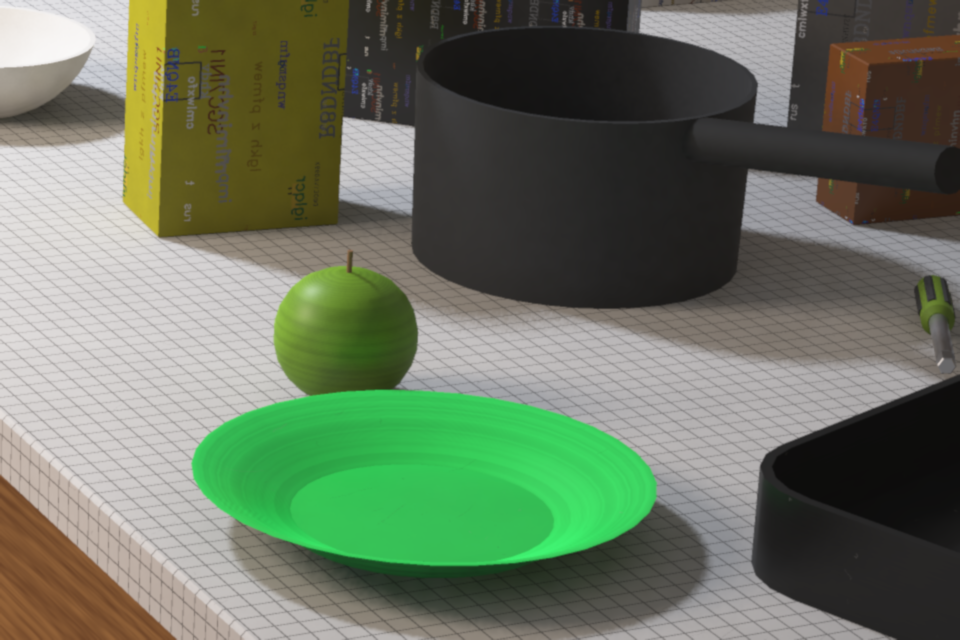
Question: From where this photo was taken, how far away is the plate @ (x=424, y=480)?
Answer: 5.7ft.

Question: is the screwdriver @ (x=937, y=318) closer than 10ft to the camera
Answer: Yes.

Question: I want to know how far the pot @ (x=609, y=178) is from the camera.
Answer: 6.4ft.

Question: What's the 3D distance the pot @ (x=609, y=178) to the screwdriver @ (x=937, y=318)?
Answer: 0.6ft.

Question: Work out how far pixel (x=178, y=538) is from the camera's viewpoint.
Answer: 5.5ft.

